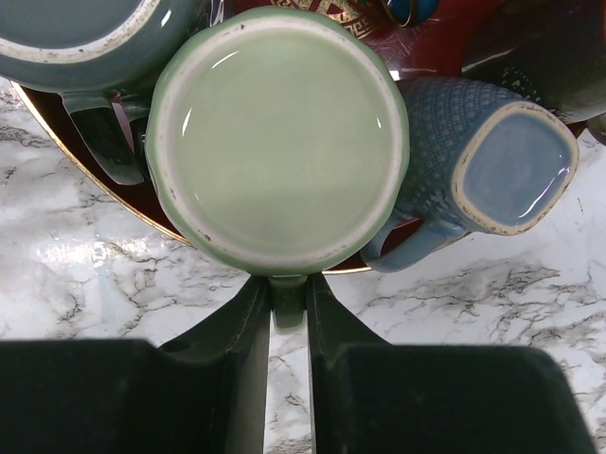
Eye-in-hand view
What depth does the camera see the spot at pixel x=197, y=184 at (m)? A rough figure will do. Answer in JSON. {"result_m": 0.11}
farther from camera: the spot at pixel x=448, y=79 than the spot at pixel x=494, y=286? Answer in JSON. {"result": false}
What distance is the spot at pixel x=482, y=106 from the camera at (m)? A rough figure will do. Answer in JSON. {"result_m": 0.12}
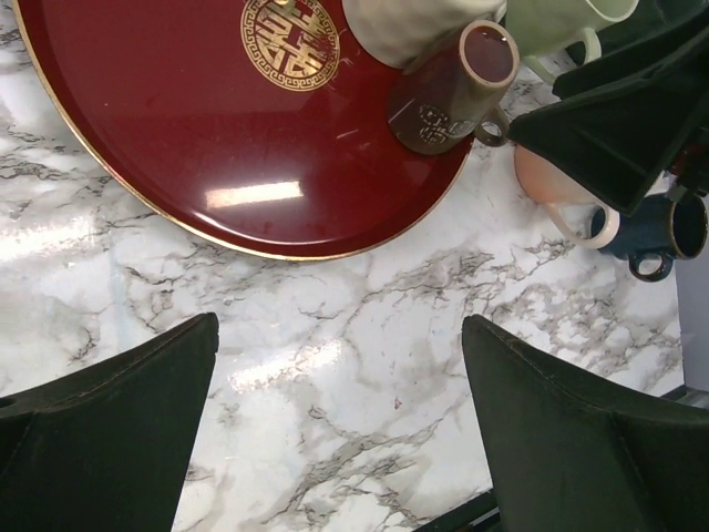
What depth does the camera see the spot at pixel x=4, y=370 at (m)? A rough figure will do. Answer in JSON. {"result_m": 0.23}
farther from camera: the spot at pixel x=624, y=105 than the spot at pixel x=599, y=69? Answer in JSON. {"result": false}
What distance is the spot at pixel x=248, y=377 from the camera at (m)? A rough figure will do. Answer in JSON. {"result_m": 0.29}
